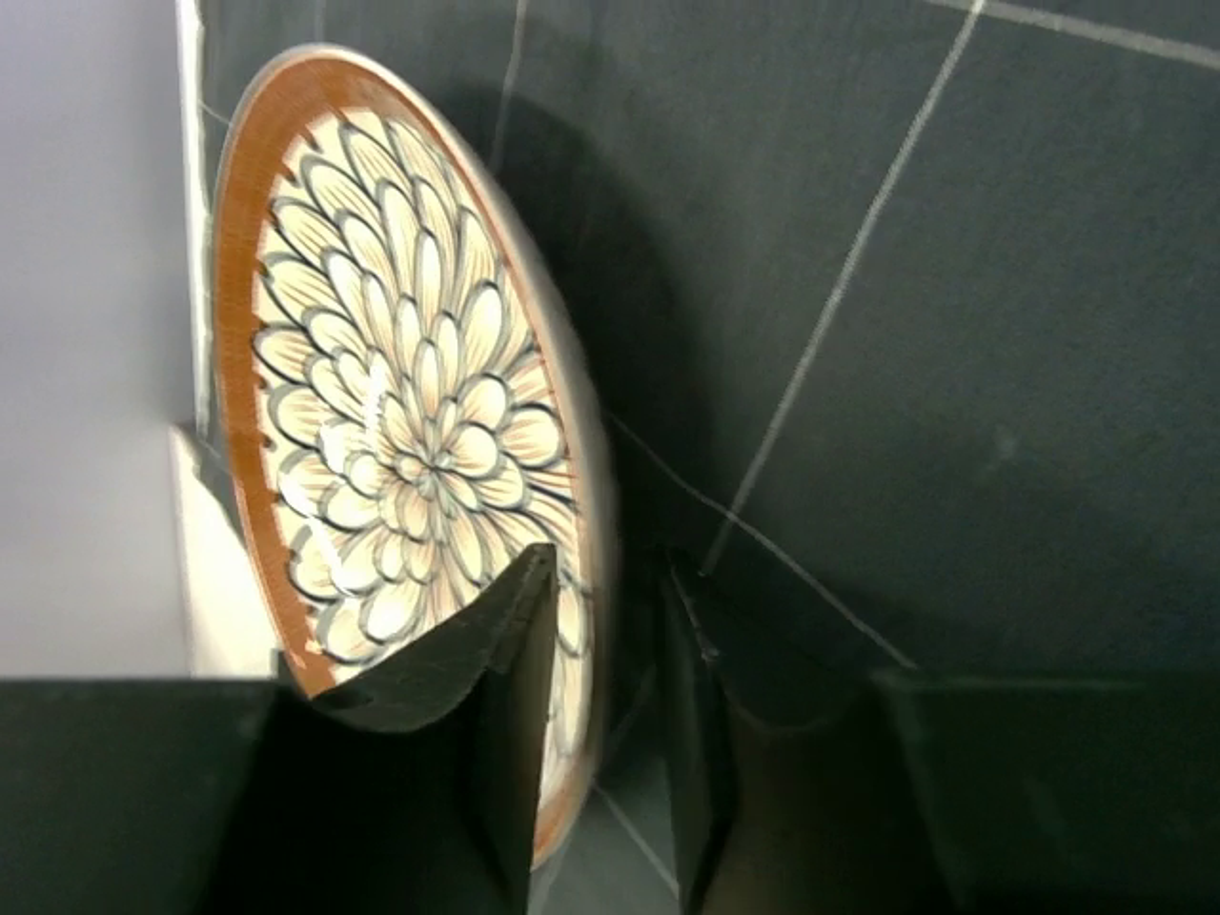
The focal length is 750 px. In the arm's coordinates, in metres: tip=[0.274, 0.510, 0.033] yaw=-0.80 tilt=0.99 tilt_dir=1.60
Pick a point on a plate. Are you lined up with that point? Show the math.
Plate: pixel (412, 427)
Where the gripper would land, going straight down: (654, 542)
Gap right in the picture ≈ -0.093 m
Gap up in the picture ≈ 0.011 m
Picture right, in the arm's axes = (cos(yaw), sin(yaw)) = (cos(-0.80), sin(-0.80)) = (0.697, -0.717)
Picture up, in the arm's axes = (-sin(yaw), cos(yaw)) = (0.717, 0.697)
Move = gap right × picture right + gap up × picture up = -0.093 × (0.697, -0.717) + 0.011 × (0.717, 0.697) = (-0.057, 0.074) m
New position = tip + move = (0.274, 0.510) + (-0.057, 0.074) = (0.217, 0.584) m
Length of the move = √((-0.057)² + 0.074²) = 0.093 m
Lined up (within 0.02 m)? 0.093 ≥ 0.02, so no
